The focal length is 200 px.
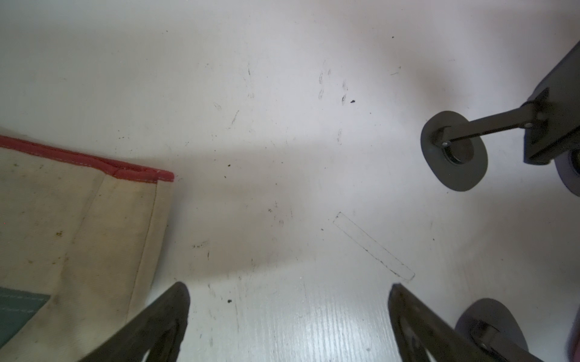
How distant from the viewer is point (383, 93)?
21.8cm

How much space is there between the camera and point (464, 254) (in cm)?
20.2

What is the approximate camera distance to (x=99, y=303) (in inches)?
4.95

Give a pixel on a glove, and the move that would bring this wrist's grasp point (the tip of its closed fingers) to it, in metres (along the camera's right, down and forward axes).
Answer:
(78, 225), offset (-0.138, -0.022, 0.037)

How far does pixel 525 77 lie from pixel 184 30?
42.5 cm

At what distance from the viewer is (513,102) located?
25.8 cm

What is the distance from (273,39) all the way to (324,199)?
0.158 metres

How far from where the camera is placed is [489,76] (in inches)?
10.17

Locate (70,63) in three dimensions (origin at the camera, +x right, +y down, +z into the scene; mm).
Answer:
(-175, -87, 162)

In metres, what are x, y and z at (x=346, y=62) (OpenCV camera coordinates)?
(0.062, -0.117, 0.217)

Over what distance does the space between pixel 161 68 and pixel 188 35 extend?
0.040 metres

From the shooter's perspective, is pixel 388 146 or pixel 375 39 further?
pixel 375 39

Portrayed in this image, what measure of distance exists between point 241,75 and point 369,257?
0.195 metres

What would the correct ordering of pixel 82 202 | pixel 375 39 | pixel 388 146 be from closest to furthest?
1. pixel 82 202
2. pixel 388 146
3. pixel 375 39

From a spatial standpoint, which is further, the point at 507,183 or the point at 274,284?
the point at 507,183

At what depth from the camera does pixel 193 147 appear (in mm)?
169

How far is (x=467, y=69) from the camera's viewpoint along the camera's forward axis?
9.94 inches

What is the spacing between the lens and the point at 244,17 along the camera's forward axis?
0.202 meters
